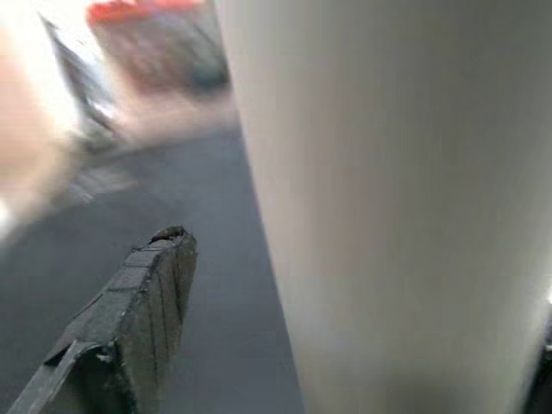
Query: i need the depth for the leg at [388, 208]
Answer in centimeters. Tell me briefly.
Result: Somewhere near 4.1 cm.
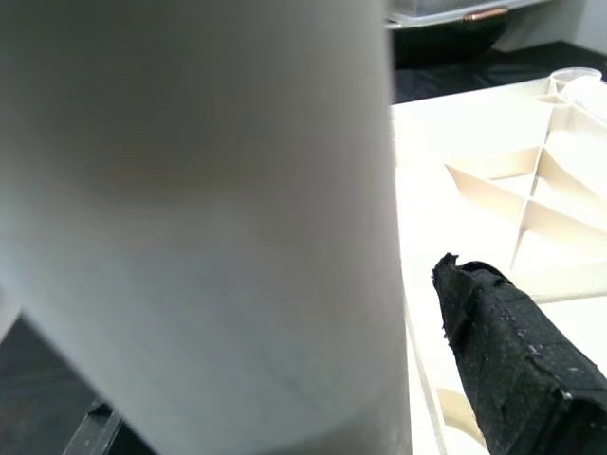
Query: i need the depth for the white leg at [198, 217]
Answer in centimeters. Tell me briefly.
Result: Somewhere near 4.3 cm.
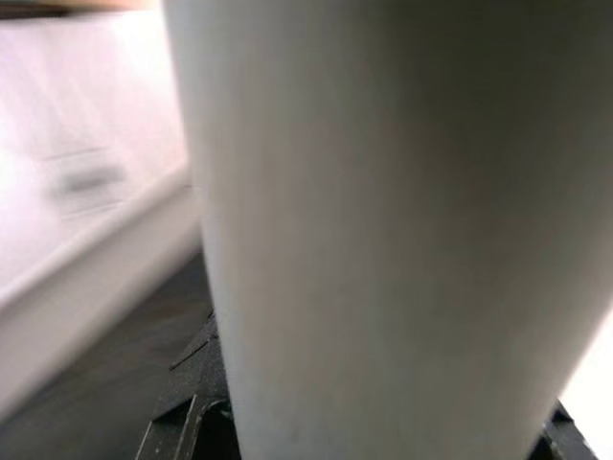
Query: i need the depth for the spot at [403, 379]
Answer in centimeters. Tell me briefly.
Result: Somewhere near 5.3 cm.
